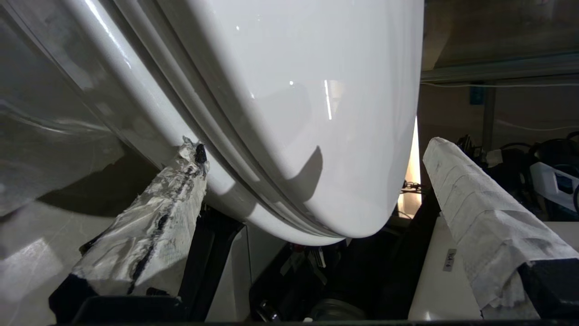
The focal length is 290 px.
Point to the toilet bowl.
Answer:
(280, 100)

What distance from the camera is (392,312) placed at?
33.7 cm

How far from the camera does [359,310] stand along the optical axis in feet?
1.257

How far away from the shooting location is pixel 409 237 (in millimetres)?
402
